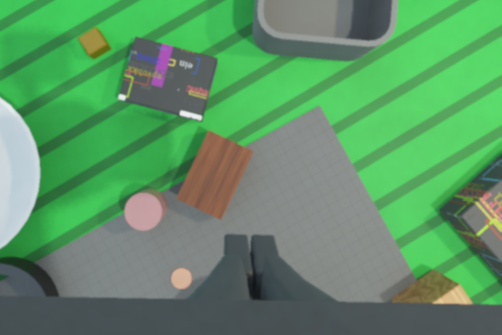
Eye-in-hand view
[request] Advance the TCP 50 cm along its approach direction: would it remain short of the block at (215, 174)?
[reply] no
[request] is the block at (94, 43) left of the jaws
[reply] yes
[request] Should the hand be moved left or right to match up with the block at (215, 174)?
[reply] The block at (215, 174)? left.
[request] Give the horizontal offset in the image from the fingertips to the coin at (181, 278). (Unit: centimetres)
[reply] 4.6 cm left.
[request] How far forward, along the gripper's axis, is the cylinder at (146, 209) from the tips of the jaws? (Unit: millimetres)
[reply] 225 mm from the fingertips.
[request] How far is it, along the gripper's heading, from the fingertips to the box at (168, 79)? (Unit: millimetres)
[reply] 265 mm or so.
